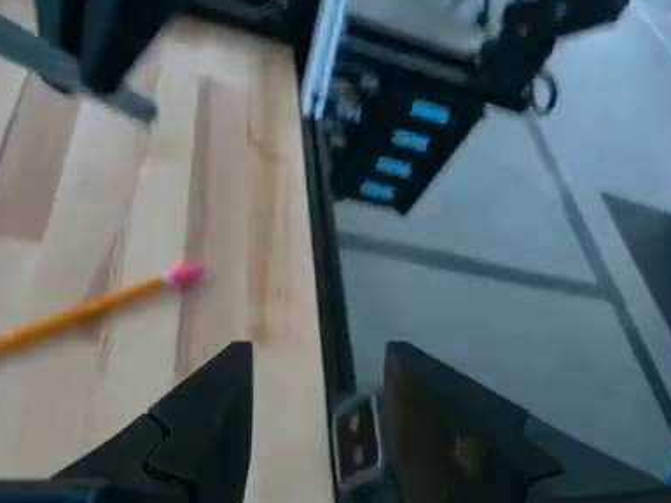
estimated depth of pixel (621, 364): 173.1 cm
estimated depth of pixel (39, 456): 25.9 cm
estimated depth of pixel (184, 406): 7.5 cm
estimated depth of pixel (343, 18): 52.8 cm
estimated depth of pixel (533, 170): 222.7 cm
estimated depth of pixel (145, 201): 38.2 cm
